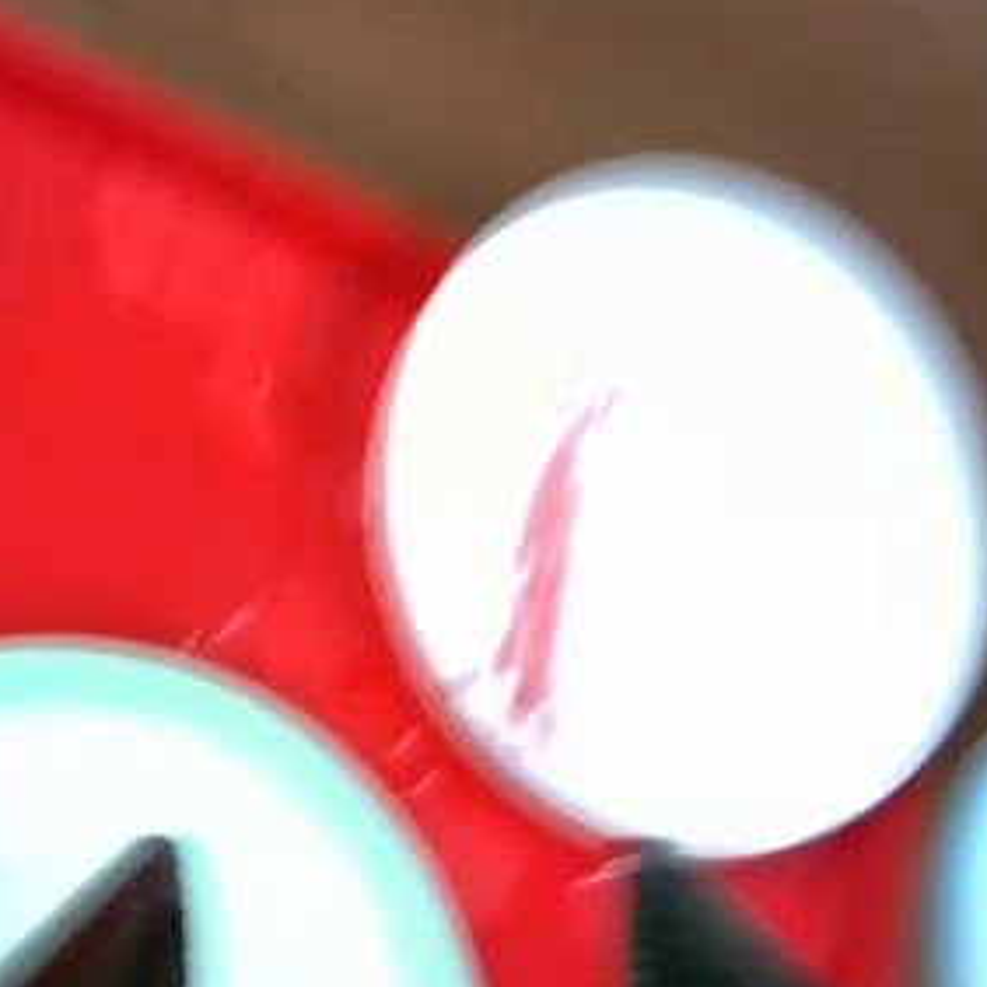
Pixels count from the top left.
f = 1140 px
Input: To move the white plate at pixel x=684, y=453 away from the middle of the image, do I slide it right or left?
Output: right
Input: To get rid of the part of the white plate at pixel x=684, y=453 with a single half-width crop, which side should I cut away, right or left?
Output: right
